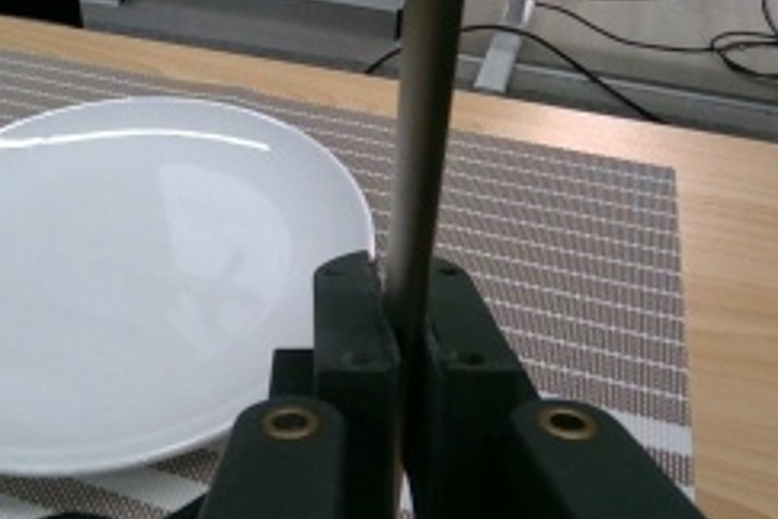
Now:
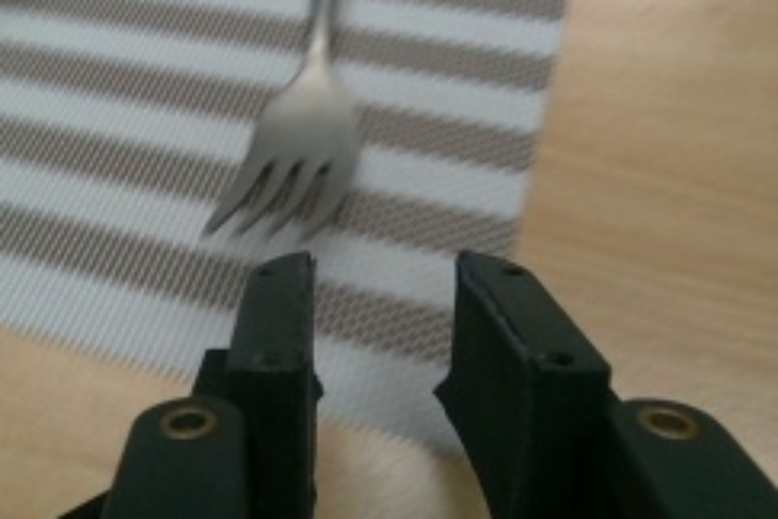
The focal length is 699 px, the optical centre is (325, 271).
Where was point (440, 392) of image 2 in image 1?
out of view
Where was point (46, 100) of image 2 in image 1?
out of view
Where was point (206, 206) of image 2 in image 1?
out of view
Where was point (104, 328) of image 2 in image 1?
out of view
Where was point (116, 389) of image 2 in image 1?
out of view
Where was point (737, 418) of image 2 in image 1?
out of view
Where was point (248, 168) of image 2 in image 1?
out of view
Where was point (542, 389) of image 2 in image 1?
on the gripper
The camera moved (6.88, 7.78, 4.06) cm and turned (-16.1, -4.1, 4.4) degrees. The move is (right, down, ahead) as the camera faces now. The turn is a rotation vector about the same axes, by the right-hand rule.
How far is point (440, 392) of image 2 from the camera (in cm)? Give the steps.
Same point in image 1: out of view, so can't triangulate
Estimated depth ≈ 12.4 cm
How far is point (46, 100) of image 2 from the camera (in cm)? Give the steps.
Same point in image 1: out of view, so can't triangulate
Estimated depth ≈ 16.7 cm
